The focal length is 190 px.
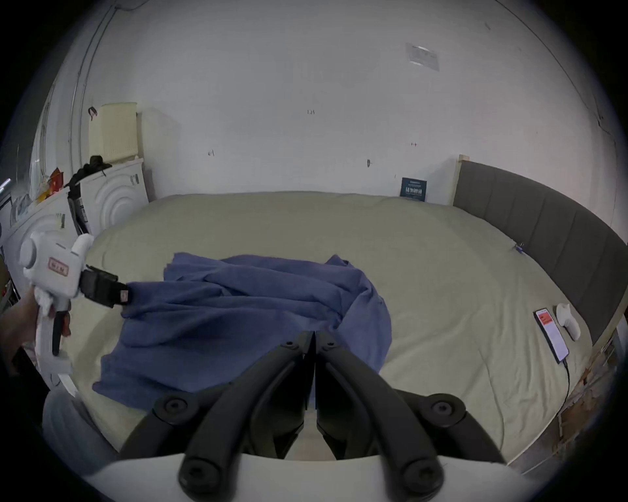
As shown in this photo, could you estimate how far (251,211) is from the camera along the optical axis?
68.0cm

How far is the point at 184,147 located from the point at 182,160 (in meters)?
0.10

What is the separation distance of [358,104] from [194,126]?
102.9cm

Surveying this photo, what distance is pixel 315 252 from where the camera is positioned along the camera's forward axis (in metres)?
0.43

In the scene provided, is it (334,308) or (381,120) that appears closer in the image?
(334,308)

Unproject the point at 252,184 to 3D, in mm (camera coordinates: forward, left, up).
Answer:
(1064, 380, 415)

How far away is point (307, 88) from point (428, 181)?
90.3 centimetres

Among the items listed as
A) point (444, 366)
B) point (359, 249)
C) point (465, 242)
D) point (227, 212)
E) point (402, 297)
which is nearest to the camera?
point (444, 366)

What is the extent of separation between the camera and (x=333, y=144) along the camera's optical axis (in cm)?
92.7

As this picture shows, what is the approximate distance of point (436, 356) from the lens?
0.665 ft

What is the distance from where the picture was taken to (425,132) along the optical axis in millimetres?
828

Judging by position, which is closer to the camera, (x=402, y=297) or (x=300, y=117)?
(x=402, y=297)

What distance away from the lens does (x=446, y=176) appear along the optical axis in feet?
3.08

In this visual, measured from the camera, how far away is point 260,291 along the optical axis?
0.27 meters

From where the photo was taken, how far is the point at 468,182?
0.76 metres

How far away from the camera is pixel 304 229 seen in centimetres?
53.6

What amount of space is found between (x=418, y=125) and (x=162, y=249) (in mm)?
1337

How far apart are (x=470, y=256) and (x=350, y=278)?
422 mm

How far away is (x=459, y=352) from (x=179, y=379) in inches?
14.91

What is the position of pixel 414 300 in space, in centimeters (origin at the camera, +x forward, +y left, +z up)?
(29.7, -18.1, -8.9)

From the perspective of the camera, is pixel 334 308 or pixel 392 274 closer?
pixel 334 308

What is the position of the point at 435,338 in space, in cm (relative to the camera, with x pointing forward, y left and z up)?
(22.7, -18.7, -13.5)

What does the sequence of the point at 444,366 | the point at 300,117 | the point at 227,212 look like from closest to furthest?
the point at 444,366 < the point at 227,212 < the point at 300,117
